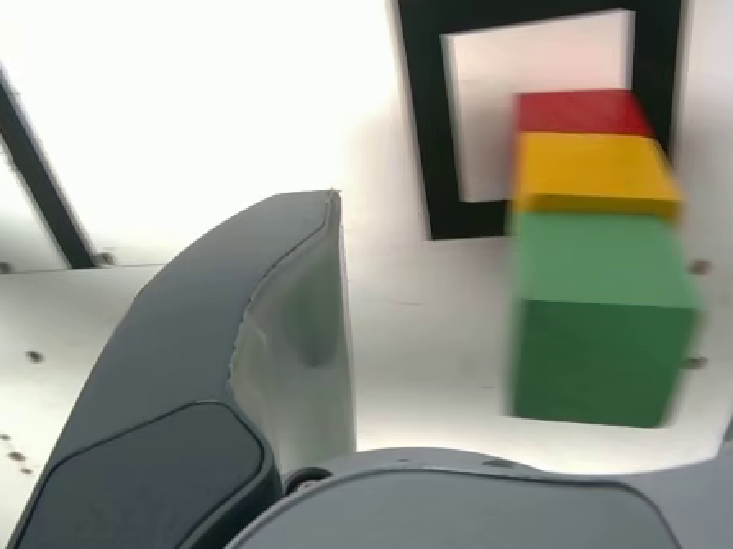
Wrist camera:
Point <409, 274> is 0.0 cm above the tabletop.
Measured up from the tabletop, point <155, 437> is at 19.7 cm.
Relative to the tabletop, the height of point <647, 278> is 11.2 cm.
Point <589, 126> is 3.2 cm above the tabletop.
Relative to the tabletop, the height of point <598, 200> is 8.2 cm.
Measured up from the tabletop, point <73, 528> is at 20.9 cm.
